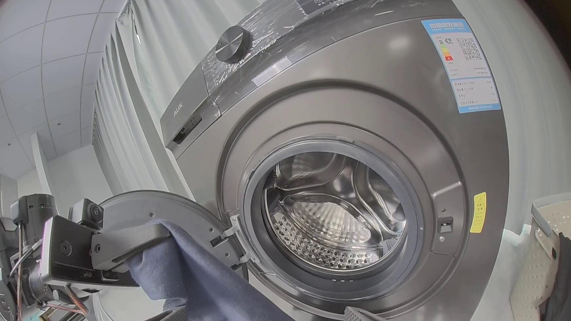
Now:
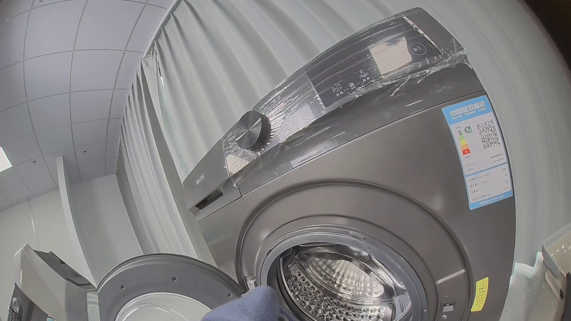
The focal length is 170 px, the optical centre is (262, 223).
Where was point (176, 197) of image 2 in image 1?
[156, 156]
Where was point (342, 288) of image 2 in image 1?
[328, 235]
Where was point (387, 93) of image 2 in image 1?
[368, 4]
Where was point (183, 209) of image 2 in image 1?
[164, 167]
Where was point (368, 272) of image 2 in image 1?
[355, 215]
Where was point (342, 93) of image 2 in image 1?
[324, 3]
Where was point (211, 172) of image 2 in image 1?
[190, 98]
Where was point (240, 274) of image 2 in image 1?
[223, 210]
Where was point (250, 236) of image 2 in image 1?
[231, 162]
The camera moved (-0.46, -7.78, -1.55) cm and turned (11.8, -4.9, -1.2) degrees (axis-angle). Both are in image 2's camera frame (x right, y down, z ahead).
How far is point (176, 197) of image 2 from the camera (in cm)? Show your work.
Match in image 1: (156, 156)
Lens distortion: too large to triangulate
Depth ≈ 130.6 cm
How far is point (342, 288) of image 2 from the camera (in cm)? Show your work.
Match in image 1: (328, 235)
Lens distortion: too large to triangulate
Depth ≈ 54.5 cm
